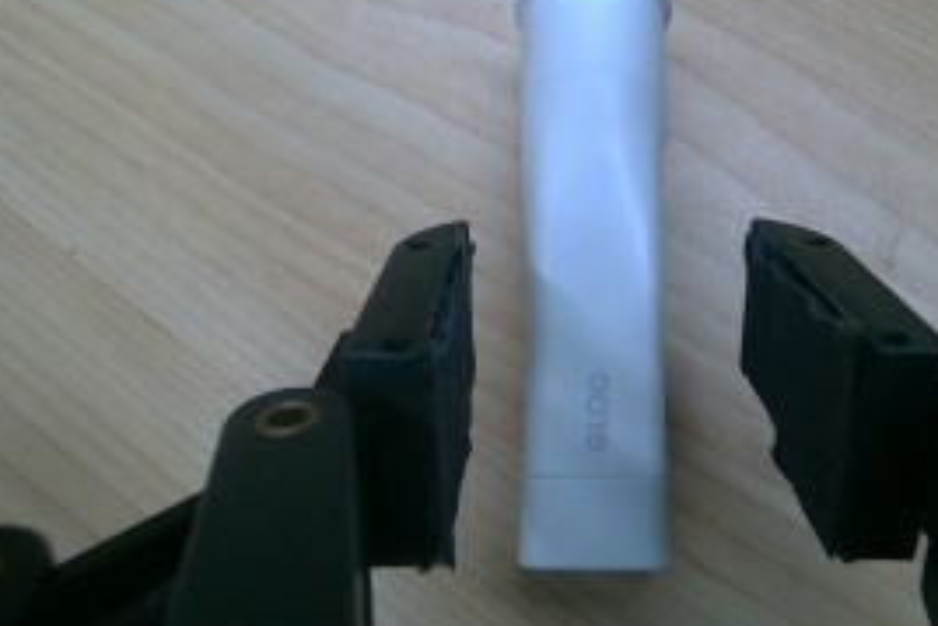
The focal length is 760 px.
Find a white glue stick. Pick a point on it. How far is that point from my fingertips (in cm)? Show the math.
Where the fingertips would meet: at (608, 271), depth: about 11.2 cm
White glue stick: at (593, 281), depth: about 10.9 cm
Forward = object depth - fingertip depth = 10.9 - 11.2 = -0.3 cm
Right of the fingertips: about -0.2 cm
Down from the fingertips: about 0.1 cm
Distance = sqrt(forward^2 + right^2 + down^2) = sqrt((-0.3)^2 + (-0.2)^2 + 0.1^2) = 0.4 cm
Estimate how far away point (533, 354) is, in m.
0.108
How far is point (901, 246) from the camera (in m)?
0.135
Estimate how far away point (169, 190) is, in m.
0.133
